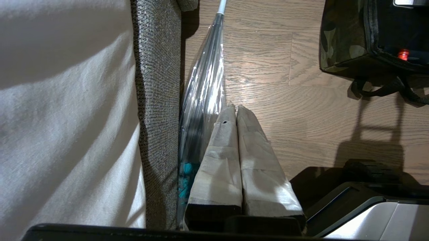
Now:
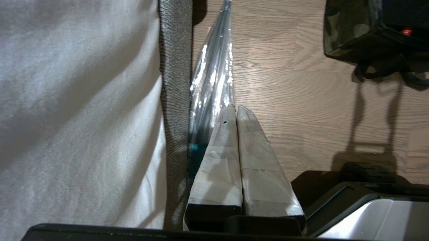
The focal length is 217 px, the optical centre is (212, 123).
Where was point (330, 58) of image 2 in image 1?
[326, 73]
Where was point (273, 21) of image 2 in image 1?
[268, 34]
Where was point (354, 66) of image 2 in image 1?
[350, 81]
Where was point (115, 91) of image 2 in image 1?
[75, 181]
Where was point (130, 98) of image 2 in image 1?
[96, 175]
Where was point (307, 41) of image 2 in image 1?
[303, 55]
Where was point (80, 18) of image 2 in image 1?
[18, 139]
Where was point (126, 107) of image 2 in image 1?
[91, 186]
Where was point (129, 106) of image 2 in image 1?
[96, 182]
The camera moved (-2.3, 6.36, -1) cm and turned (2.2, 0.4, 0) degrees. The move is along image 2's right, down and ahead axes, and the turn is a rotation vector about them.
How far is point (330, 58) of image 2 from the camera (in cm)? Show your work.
Same point in image 1: (326, 73)
Lens distortion: small
Without the rotation = (326, 73) rotated by (-2.2, -0.4, 0) degrees = (323, 82)
Parallax in y = 82 - 58 = 24 px
Pixels from centre = 82 - 123 = -41 px
Depth = (focal length × move down - pixels from centre × move ahead) / parallax = (217 × 6.36 - (-41) × (-1)) / 24 = (1380.12 - 41) / 24 = 1339.12 / 24 = 55.8 cm
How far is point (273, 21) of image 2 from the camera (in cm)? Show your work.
Same point in image 1: (268, 34)
Lens distortion: small
Without the rotation = (268, 34) rotated by (-2.2, -0.4, 0) degrees = (266, 44)
Parallax in y = 44 - 21 = 23 px
Pixels from centre = 44 - 123 = -79 px
Depth = (focal length × move down - pixels from centre × move ahead) / parallax = (217 × 6.36 - (-79) × (-1)) / 23 = (1380.12 - 79) / 23 = 1301.12 / 23 = 56.6 cm
